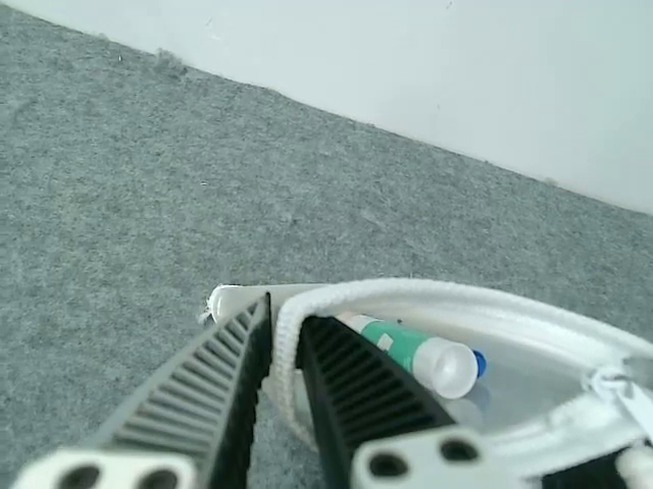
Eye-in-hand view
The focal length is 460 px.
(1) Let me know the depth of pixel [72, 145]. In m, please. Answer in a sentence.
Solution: I'd say 0.336 m.
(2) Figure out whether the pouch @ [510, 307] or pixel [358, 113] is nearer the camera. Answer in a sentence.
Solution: It looks like the pouch @ [510, 307] is nearer.
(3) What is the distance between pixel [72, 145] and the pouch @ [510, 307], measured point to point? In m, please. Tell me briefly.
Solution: Approximately 0.320 m.
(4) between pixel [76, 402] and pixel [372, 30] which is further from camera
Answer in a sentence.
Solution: Pixel [372, 30] lies farther out.
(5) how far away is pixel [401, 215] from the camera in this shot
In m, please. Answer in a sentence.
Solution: I'd estimate 0.359 m.
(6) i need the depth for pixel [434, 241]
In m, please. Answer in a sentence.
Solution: It's roughly 0.350 m from the lens.
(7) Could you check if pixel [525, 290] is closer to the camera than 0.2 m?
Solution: nope
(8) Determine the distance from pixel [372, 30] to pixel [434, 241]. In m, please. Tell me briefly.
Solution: roughly 0.175 m
